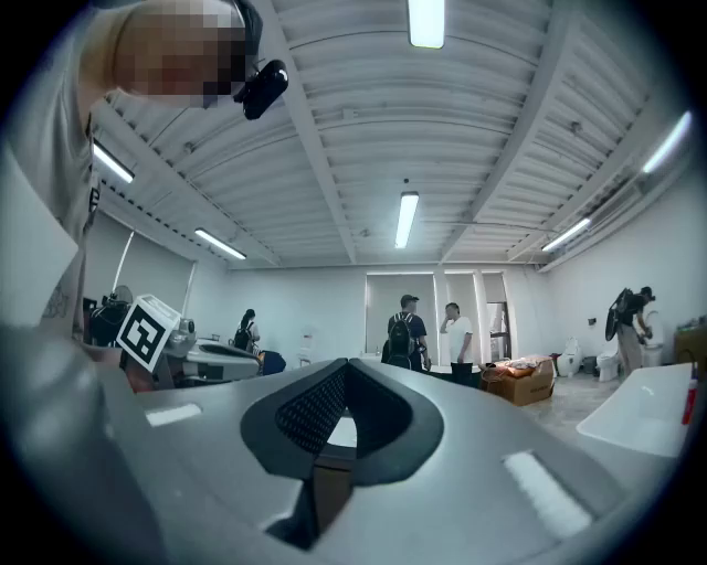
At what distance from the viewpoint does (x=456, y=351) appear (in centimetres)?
212.0

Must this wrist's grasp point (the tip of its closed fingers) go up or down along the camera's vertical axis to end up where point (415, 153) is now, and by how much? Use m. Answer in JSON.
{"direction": "up", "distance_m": 1.266}

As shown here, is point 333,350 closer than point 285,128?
No

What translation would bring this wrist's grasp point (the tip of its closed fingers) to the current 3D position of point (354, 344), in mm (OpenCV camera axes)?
(49, 1281, 3123)

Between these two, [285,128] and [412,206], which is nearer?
[285,128]

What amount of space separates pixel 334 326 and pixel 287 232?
6.762ft

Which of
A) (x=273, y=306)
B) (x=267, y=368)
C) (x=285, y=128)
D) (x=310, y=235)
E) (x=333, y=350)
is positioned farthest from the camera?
(x=273, y=306)

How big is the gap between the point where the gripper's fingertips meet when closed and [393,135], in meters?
1.745

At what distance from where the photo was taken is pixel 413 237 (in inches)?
111.66

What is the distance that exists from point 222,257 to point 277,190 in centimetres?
342.5

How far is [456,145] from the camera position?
1.160 m

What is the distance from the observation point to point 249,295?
3895mm

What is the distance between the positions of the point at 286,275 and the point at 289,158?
2.916m

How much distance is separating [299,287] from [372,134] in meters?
3.287

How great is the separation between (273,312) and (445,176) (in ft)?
13.332

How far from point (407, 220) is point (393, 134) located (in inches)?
37.49

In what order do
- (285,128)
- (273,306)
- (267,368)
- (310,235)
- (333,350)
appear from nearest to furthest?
(285,128), (267,368), (310,235), (333,350), (273,306)

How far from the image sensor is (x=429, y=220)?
7.601 ft

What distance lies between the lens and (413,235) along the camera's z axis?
2.756 m

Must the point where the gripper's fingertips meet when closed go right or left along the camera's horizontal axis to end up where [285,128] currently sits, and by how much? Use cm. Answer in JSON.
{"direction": "left", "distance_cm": 57.3}

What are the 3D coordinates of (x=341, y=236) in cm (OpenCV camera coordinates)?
(-15.4, -64.5, 250.0)

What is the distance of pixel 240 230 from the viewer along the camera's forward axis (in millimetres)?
2602

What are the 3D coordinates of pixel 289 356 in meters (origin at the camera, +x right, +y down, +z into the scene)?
(-1.332, 1.685, 3.279)

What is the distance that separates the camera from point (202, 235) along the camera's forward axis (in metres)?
2.085

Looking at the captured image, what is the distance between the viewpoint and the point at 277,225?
2.591 m

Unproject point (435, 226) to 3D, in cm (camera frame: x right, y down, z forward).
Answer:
(134.9, -83.9, 245.9)
